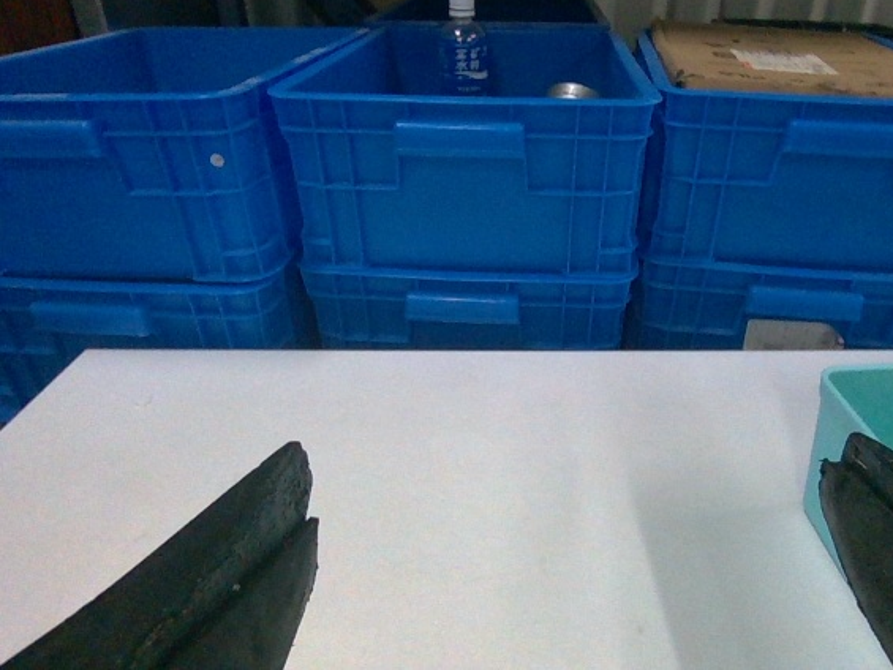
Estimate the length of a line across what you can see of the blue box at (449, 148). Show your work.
Actual size ≈ 29.1 cm
Edge pixels: (290, 145), (642, 152)
Apparent size = √((642 − 290)² + (152 − 145)²) = 352 px
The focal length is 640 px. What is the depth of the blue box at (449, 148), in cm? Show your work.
Distance = focal length × actual size / apparent size = 640 × 29.1 / 352 = 52.9 cm
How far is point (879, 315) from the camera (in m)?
0.618
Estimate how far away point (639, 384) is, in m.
0.529
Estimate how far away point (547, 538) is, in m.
0.396
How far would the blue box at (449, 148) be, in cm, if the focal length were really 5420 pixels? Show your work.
Distance = focal length × actual size / apparent size = 5420 × 29.1 / 352 = 448.1 cm
